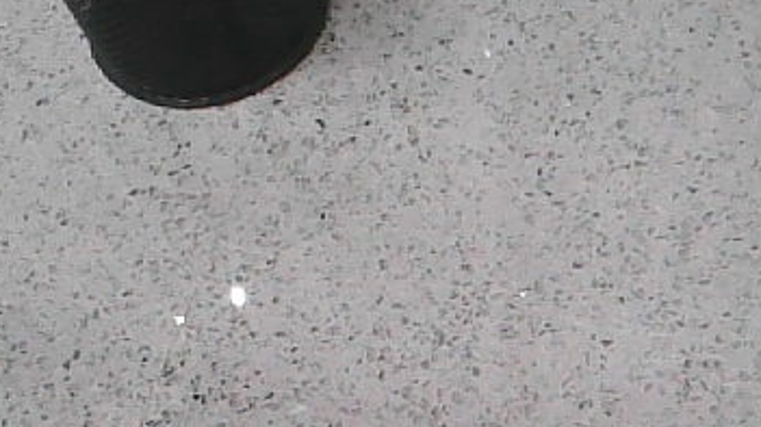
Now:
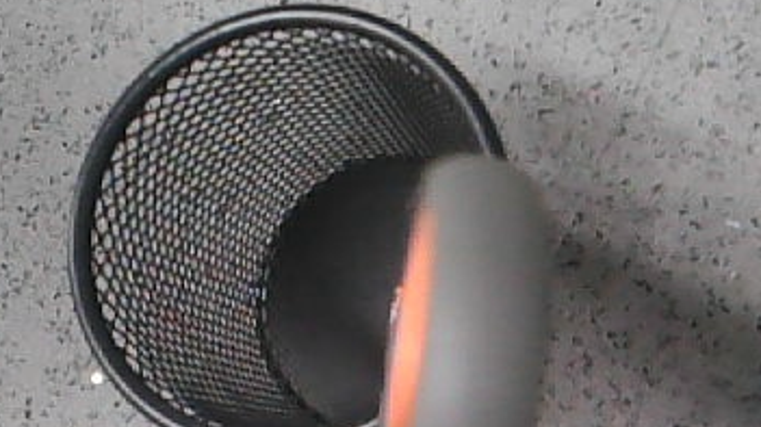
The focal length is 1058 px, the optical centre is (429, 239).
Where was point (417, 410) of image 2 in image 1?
moved
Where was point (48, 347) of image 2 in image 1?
out of view
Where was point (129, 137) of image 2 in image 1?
out of view
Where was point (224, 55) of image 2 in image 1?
out of view
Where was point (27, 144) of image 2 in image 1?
out of view
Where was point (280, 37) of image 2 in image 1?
out of view
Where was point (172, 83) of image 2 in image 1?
out of view
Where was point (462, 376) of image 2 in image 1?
out of view
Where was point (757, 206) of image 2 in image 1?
out of view
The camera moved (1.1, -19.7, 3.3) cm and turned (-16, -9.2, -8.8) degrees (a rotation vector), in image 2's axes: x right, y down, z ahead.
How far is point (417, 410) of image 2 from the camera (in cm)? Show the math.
Same point in image 1: it moved, so can't triangulate
Depth by eye ≈ 8.1 cm
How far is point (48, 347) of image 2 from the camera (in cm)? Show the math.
Same point in image 1: out of view, so can't triangulate
Depth by eye ≈ 31.3 cm
